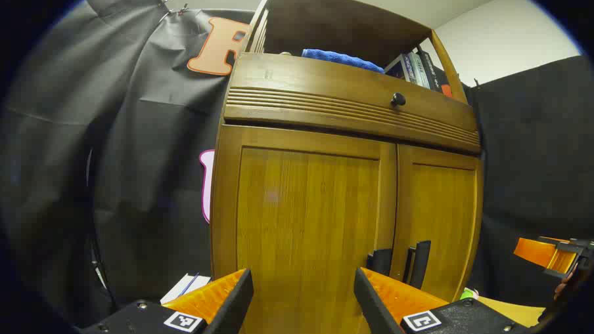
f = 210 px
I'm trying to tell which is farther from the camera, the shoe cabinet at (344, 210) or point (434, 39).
point (434, 39)
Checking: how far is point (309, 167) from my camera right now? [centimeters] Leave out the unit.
29
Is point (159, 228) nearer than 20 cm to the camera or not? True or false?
false
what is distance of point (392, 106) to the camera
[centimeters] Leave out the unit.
33
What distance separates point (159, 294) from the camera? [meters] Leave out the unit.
0.44
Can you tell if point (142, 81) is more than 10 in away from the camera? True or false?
true
